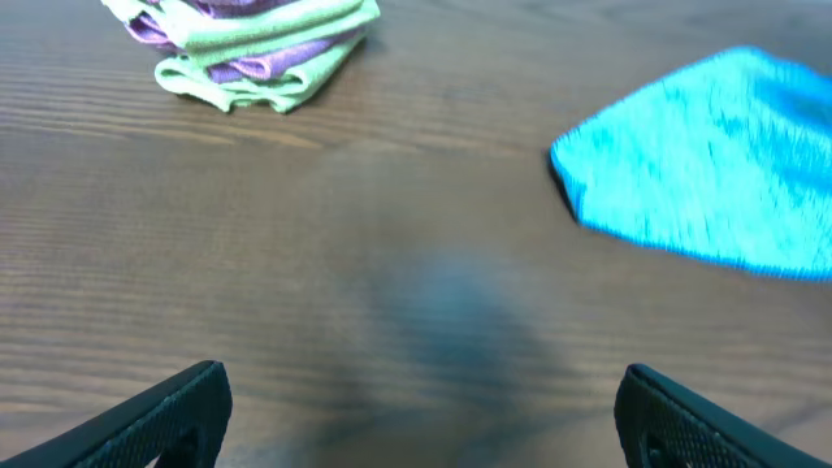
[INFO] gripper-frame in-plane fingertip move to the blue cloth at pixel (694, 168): Right by 212 mm; down by 24 mm.
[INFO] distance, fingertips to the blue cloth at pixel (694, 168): 323 mm.
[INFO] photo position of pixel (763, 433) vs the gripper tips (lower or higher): Lower.
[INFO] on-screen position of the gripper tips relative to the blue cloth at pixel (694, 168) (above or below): Below.
